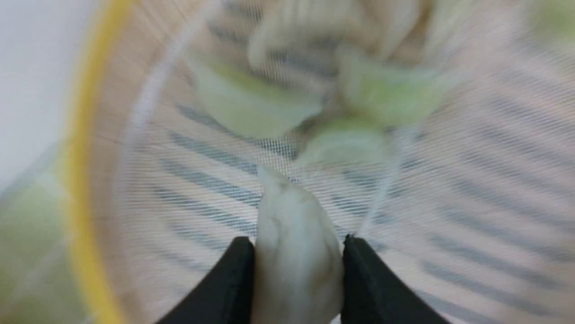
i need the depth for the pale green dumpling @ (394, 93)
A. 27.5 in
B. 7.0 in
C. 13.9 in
B.
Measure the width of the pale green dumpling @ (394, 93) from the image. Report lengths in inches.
1.0 in
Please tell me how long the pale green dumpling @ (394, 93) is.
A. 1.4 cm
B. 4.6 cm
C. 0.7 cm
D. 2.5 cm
B.
